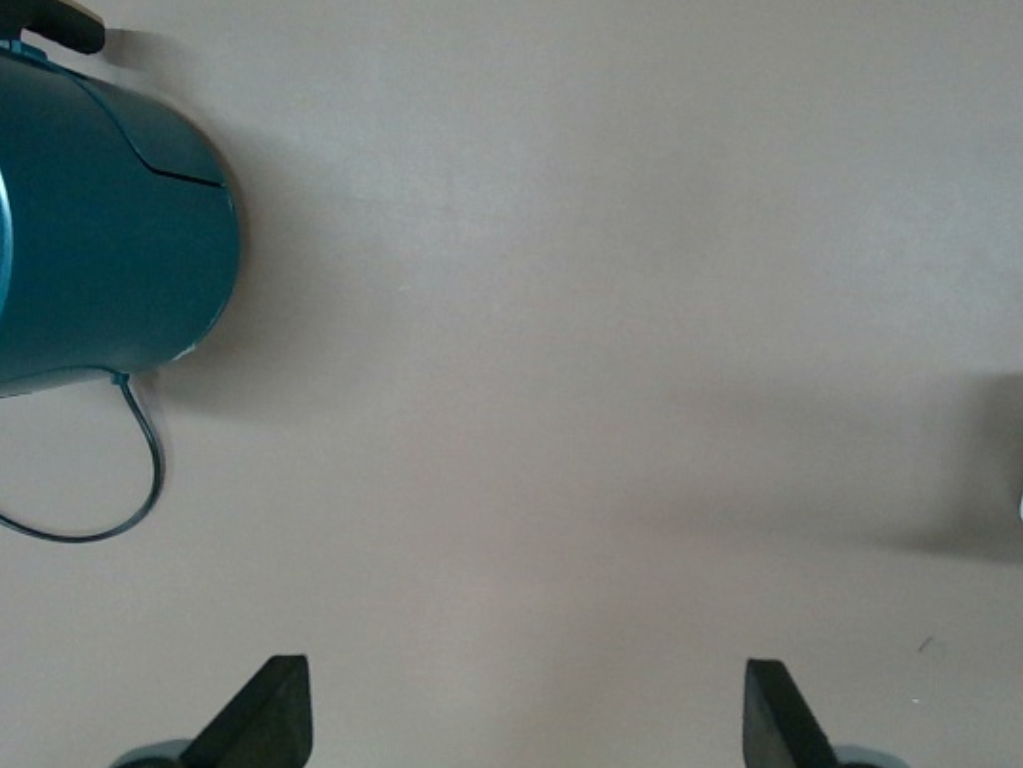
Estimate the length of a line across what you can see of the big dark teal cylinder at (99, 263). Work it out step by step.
True size ≈ 19.7 cm
Edge pixels: (99, 82), (99, 374)
Apparent size = 374 − 82 = 292 px
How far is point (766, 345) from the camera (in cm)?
62.7
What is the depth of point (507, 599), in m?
0.68
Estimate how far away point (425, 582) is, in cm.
67.5
